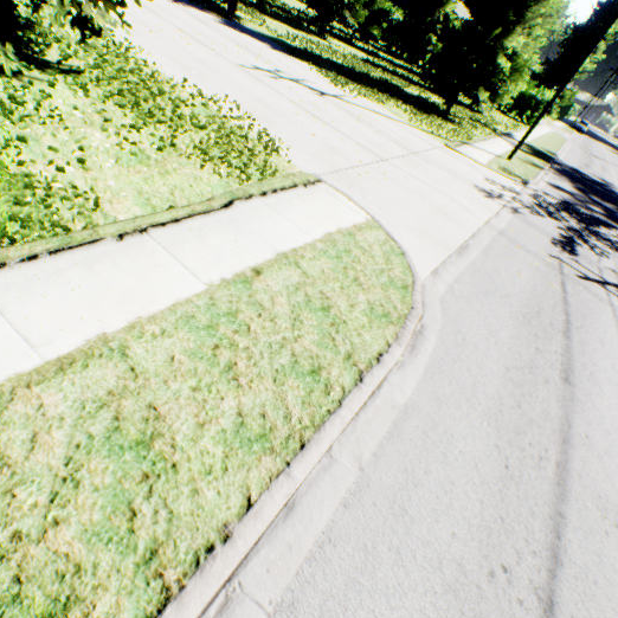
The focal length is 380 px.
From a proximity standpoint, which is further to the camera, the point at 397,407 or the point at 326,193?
the point at 326,193

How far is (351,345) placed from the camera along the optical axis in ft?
14.7

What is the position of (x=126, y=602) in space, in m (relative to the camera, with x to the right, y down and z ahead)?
(-1.06, 1.69, 2.10)

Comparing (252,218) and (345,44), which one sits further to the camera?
(345,44)

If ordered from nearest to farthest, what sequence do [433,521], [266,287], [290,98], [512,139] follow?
[433,521], [266,287], [290,98], [512,139]

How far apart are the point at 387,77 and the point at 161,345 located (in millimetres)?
25034

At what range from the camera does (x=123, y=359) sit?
3195 mm

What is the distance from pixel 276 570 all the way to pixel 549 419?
4.25m

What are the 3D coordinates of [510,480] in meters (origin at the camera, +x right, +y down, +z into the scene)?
(2.15, 1.84, 4.08)

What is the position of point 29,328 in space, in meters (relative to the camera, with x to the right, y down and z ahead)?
(-2.33, 0.17, 3.07)

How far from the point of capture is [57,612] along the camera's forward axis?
6.43 feet

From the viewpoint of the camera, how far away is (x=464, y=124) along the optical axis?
21756 millimetres

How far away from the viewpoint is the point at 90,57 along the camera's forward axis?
8031 millimetres

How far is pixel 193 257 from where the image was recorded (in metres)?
4.53

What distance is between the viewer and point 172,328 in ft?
11.9

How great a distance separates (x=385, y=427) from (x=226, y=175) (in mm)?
4885

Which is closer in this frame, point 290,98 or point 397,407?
point 397,407

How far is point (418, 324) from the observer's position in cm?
551

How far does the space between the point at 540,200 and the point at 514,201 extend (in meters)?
2.67

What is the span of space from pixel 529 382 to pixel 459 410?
167cm

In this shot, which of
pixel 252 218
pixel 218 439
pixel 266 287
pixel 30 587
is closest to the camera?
pixel 30 587

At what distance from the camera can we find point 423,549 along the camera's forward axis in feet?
10.3

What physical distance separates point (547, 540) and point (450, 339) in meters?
2.61
